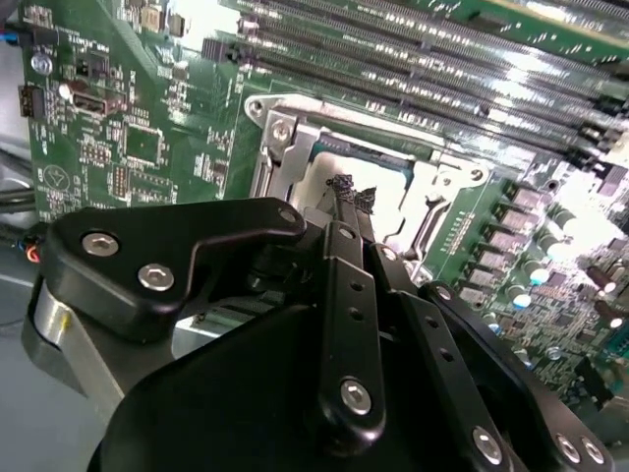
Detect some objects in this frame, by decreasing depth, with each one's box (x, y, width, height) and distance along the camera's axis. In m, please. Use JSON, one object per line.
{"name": "cylindrical capacitor", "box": [512, 347, 21, 22], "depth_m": 0.203}
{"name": "cylindrical capacitor", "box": [483, 312, 19, 22], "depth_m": 0.191}
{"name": "cylindrical capacitor", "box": [506, 285, 26, 24], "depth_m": 0.178}
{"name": "cylindrical capacitor", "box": [594, 300, 29, 28], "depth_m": 0.177}
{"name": "cylindrical capacitor", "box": [522, 259, 28, 26], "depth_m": 0.172}
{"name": "cylindrical capacitor", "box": [586, 266, 30, 27], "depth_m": 0.169}
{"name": "cylindrical capacitor", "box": [538, 232, 30, 29], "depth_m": 0.165}
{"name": "green motherboard", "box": [21, 0, 608, 401], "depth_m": 0.160}
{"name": "cylindrical capacitor", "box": [552, 208, 29, 29], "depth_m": 0.159}
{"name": "cylindrical capacitor", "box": [58, 83, 15, 19], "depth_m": 0.148}
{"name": "black memory slot", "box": [257, 32, 320, 120], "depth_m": 0.147}
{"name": "black memory slot", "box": [239, 49, 323, 110], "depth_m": 0.146}
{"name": "black memory slot", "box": [257, 19, 332, 113], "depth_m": 0.139}

